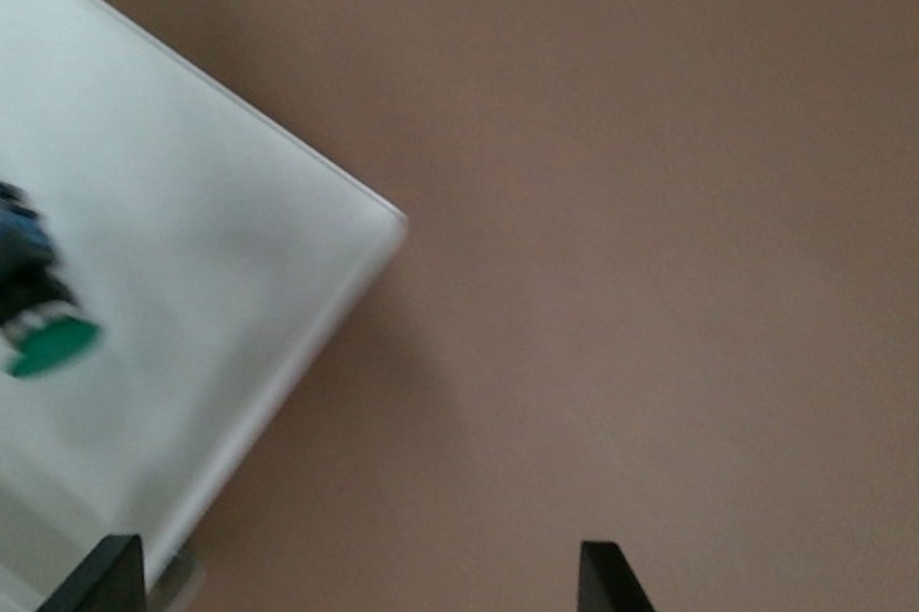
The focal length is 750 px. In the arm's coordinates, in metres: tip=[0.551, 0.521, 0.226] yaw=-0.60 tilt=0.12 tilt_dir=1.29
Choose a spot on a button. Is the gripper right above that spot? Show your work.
Button: at (16, 286)
Going straight down, the gripper lands at: (410, 402)
Gap right in the picture ≈ -0.154 m
Gap up in the picture ≈ 0.063 m
Picture right, in the arm's axes = (cos(yaw), sin(yaw)) = (cos(-0.60), sin(-0.60)) = (0.825, -0.565)
Picture up, in the arm's axes = (-sin(yaw), cos(yaw)) = (0.565, 0.825)
Move = gap right × picture right + gap up × picture up = -0.154 × (0.825, -0.565) + 0.063 × (0.565, 0.825) = (-0.091, 0.139) m
Target = tip + move = (0.551, 0.521) + (-0.091, 0.139) = (0.460, 0.660) m
Length of the move = √((-0.091)² + 0.139²) = 0.166 m
Lined up (within 0.02 m)? 0.166 ≥ 0.02, so no
